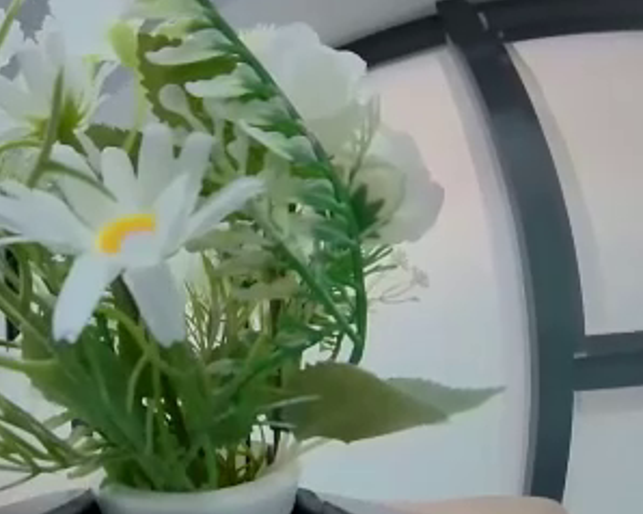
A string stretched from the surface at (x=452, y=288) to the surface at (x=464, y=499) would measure 482 mm.
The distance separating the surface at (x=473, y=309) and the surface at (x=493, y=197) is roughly 260 mm.
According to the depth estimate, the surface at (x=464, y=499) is 648 mm from the camera.
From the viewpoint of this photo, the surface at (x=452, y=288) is 786 mm away.
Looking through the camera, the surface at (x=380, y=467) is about 738 mm away.
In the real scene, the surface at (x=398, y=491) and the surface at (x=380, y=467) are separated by 75 mm, point to point.
